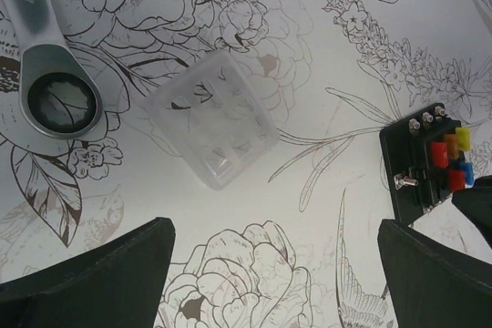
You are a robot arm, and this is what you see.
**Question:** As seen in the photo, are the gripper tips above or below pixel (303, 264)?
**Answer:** above

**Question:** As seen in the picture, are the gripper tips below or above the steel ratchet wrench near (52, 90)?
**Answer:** below

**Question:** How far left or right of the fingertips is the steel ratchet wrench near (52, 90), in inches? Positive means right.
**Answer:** -3.8

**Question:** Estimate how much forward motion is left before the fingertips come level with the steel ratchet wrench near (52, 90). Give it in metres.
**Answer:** 0.054

